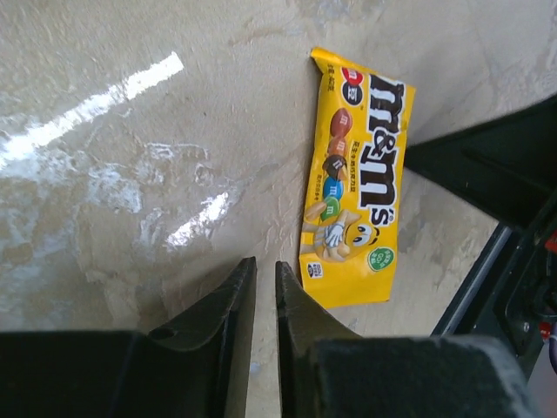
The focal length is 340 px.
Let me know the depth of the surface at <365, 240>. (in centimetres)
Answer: 18.9cm.
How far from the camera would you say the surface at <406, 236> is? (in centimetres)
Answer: 23.0cm.
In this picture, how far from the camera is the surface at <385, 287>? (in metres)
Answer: 0.206m.
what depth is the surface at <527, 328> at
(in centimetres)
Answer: 32.8cm.
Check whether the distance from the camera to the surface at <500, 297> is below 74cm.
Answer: Yes.
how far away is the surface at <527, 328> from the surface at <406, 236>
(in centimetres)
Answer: 20.8cm.
